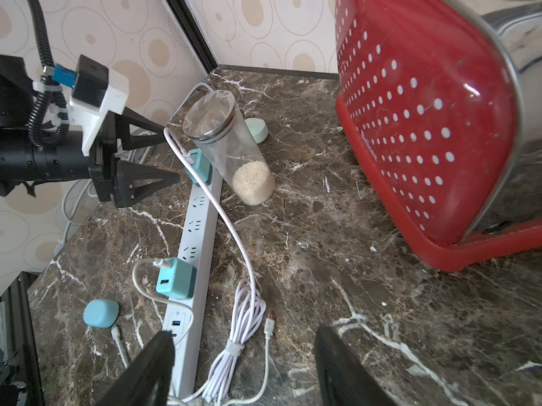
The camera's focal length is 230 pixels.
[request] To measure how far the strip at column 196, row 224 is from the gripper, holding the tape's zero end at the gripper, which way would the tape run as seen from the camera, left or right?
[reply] left
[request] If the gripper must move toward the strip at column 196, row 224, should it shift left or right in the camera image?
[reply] left
